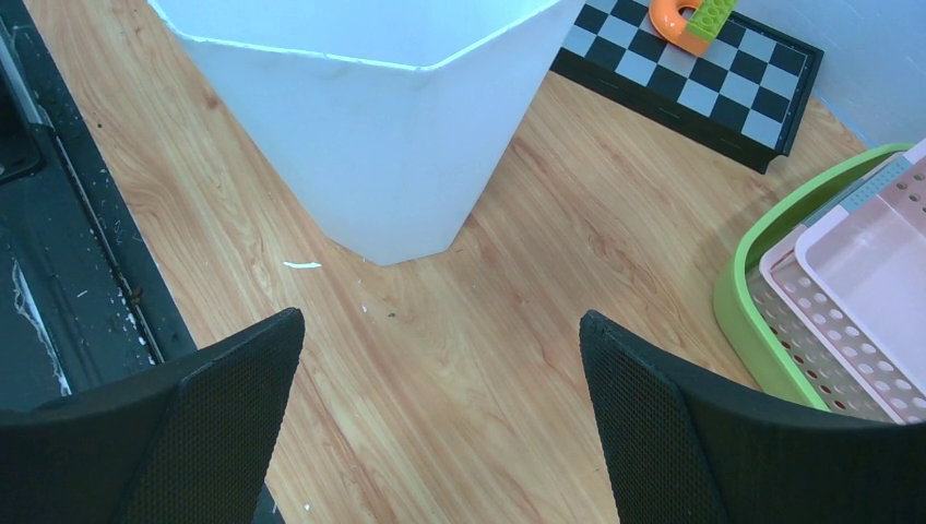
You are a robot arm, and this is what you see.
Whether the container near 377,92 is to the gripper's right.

no

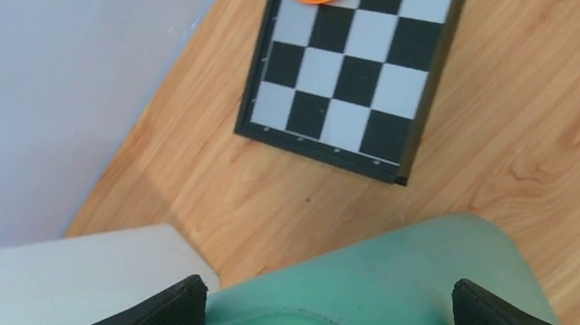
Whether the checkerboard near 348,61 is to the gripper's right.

yes

